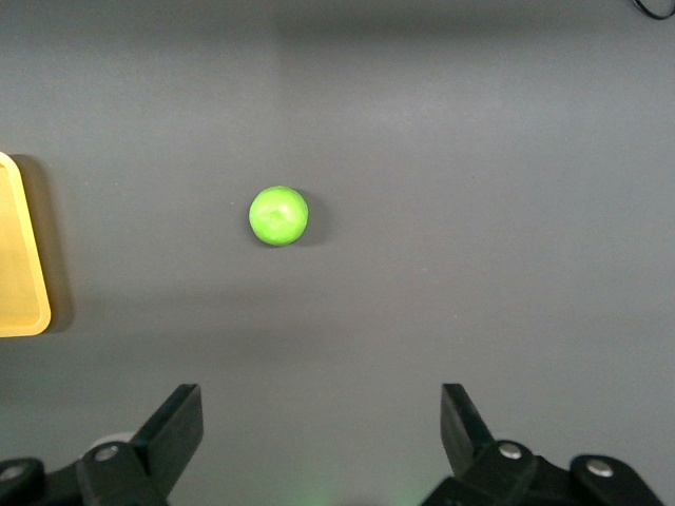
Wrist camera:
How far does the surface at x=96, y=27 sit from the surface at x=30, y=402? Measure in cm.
Around 56.6 centimetres.
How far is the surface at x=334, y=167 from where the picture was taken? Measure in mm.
Around 560 millimetres.
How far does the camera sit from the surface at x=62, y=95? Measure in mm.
Around 541 millimetres.
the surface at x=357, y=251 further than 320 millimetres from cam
Yep.
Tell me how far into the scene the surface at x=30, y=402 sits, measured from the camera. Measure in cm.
Around 63.8 centimetres.
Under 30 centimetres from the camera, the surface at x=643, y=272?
Nope.
